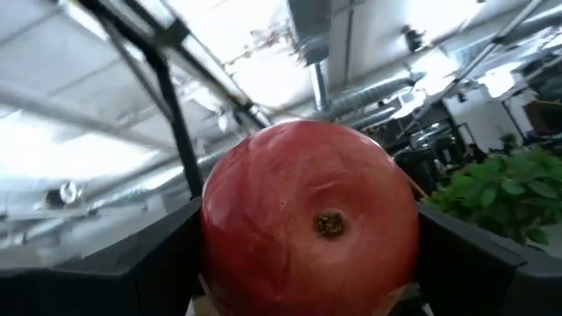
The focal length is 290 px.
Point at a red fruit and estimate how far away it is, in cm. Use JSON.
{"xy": [309, 214], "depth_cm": 7.7}
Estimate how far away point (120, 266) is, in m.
0.06
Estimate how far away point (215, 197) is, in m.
0.08
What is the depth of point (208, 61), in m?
2.00
